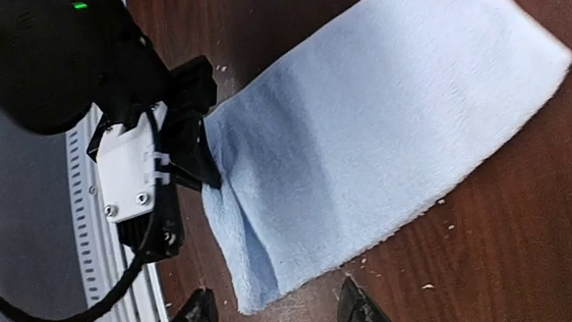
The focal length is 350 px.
Going 35 cm along the direction the fingers point: short of the towel at [370, 119] still? Answer yes or no.

no

Does the towel at [370, 119] appear on the left or right relative to the tool tip?

right

